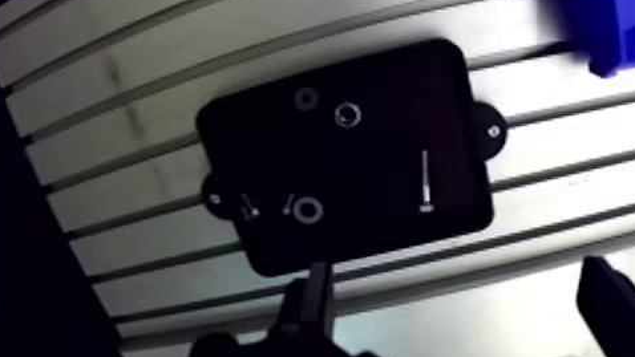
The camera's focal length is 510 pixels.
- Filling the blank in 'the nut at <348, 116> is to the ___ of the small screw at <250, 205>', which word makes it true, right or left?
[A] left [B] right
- B
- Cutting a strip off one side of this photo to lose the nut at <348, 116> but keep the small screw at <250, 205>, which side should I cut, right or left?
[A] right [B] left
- A
